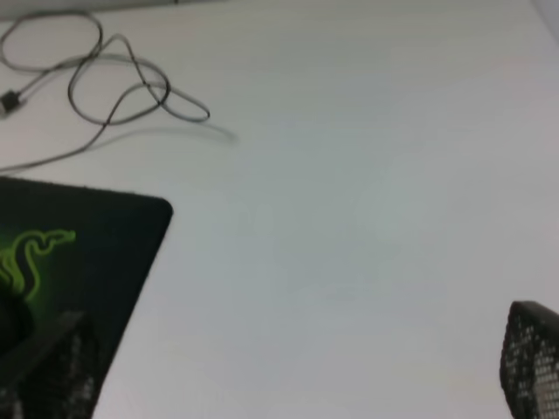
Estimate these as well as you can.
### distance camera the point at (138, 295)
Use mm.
413 mm.

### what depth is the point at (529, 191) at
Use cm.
45.5 cm.

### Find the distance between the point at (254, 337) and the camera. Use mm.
388 mm.

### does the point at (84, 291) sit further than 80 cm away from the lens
No.

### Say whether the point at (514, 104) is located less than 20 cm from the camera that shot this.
No.

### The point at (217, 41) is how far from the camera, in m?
0.595 m.

